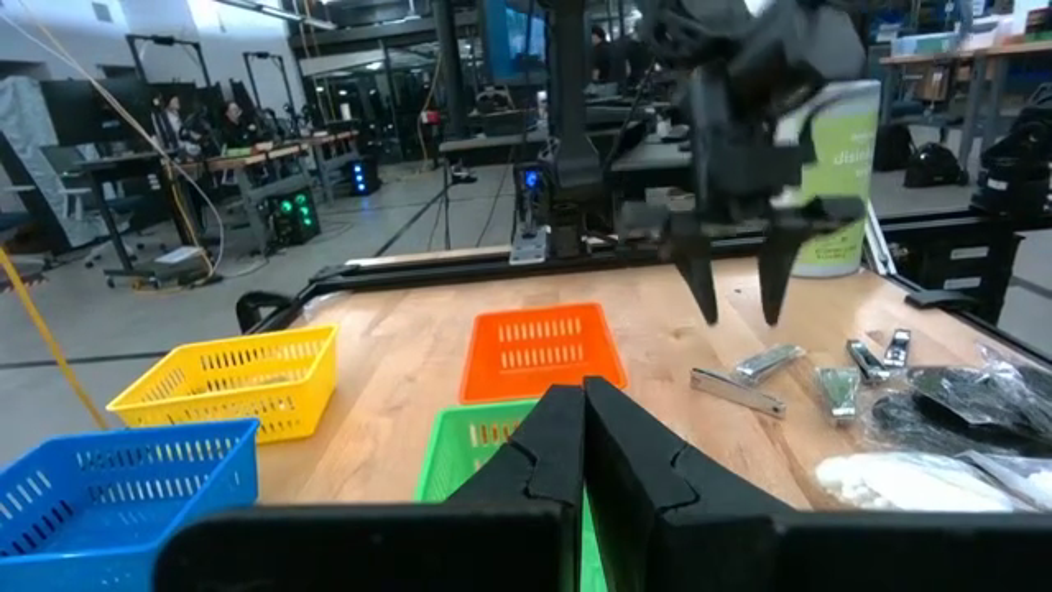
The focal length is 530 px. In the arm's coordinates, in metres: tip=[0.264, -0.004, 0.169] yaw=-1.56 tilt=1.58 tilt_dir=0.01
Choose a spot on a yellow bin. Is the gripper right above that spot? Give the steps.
Yellow bin: pixel (280, 393)
Going straight down, the gripper lands: below the picture
Error right in the picture: about -0.219 m
Error up in the picture: about 0.263 m
Picture right, in the arm's axes = (cos(yaw), sin(yaw)) = (cos(-1.56), sin(-1.56)) = (0.011, -1.000)
Picture up, in the arm's axes = (-sin(yaw), cos(yaw)) = (1.000, 0.011)
Move = error right * picture right + error up * picture up = -0.219 * (0.011, -1.000) + 0.263 * (1.000, 0.011) = (0.261, 0.222) m
Goal = tip + move = (0.264, -0.004) + (0.261, 0.222) = (0.525, 0.218) m
Distance to move = sqrt(0.261^2 + 0.222^2) = 0.343 m
Lined up (within 0.02 m)? 0.343 >= 0.02, so no
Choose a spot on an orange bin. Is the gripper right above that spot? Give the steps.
Orange bin: pixel (546, 346)
Going straight down, the gripper lands: below the picture
Error right in the picture: about -0.014 m
Error up in the picture: about 0.351 m
Picture right, in the arm's axes = (cos(yaw), sin(yaw)) = (cos(-1.56), sin(-1.56)) = (0.011, -1.000)
Picture up, in the arm's axes = (-sin(yaw), cos(yaw)) = (1.000, 0.011)
Move = error right * picture right + error up * picture up = -0.014 * (0.011, -1.000) + 0.351 * (1.000, 0.011) = (0.351, 0.018) m
Goal = tip + move = (0.264, -0.004) + (0.351, 0.018) = (0.615, 0.014) m
Distance to move = sqrt(0.351^2 + 0.018^2) = 0.351 m
Lined up (within 0.02 m)? 0.351 >= 0.02, so no
